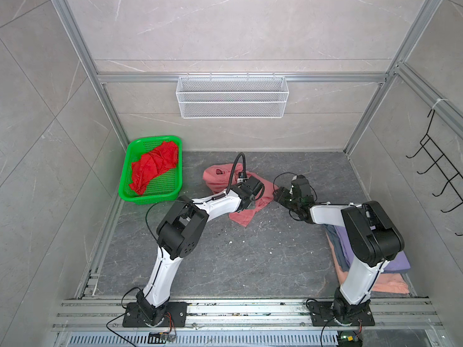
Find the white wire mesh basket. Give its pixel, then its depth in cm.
(204, 99), 89.8 cm
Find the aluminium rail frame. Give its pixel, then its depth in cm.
(240, 317), 75.3 cm
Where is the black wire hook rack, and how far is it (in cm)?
(454, 179), 69.6 cm
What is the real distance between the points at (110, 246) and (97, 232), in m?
0.141
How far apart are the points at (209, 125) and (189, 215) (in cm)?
64.9
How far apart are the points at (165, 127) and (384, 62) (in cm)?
99.0
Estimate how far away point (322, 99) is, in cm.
102.9
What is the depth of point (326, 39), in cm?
84.2
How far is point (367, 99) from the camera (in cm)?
103.1
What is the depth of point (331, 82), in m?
0.964
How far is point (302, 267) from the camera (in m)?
0.853
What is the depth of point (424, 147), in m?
0.791
